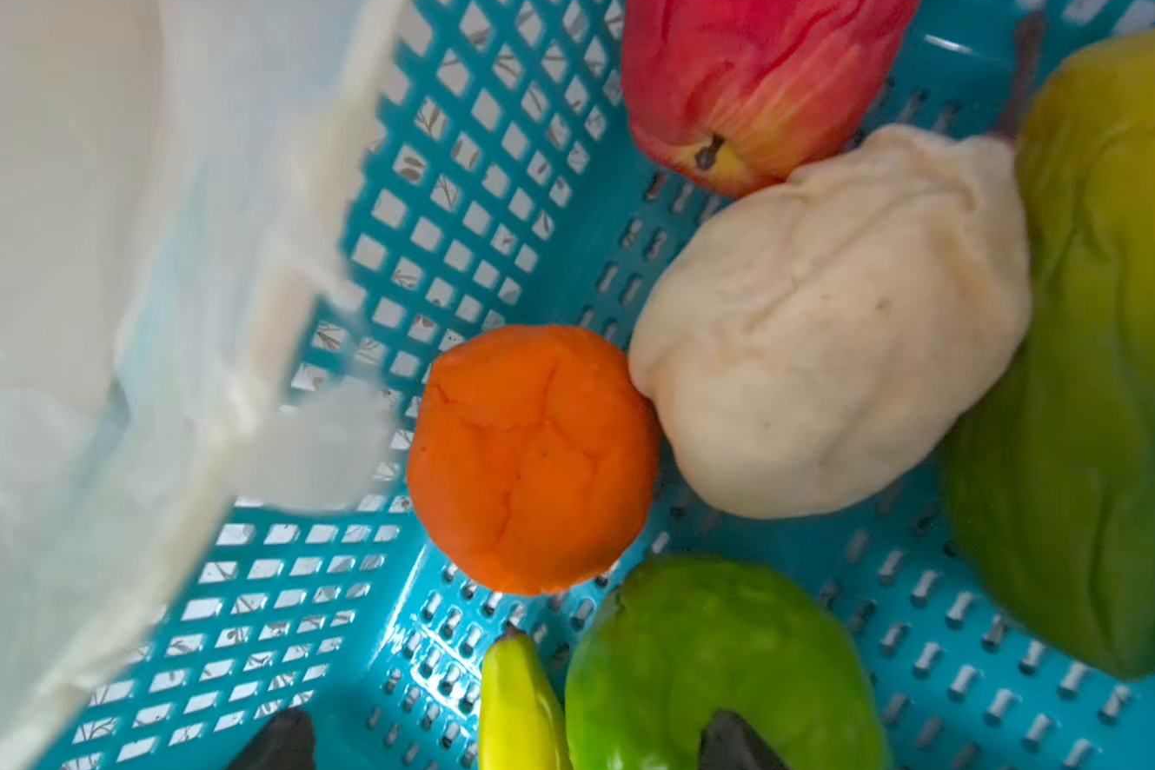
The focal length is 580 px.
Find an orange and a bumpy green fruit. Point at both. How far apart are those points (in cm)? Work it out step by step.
Orange: pixel (534, 456), depth: about 14.3 cm
Bumpy green fruit: pixel (707, 633), depth: about 12.0 cm
Offset across the image: about 4.8 cm
Depth offset = 14.3 - 12.0 = 2.3 cm
Total distance = sqrt(offset across the image^2 + depth offset^2) = sqrt(4.8^2 + 2.3^2) = 5.3 cm
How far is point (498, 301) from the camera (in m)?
0.18
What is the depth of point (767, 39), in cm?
12.0
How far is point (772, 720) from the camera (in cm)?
11.1
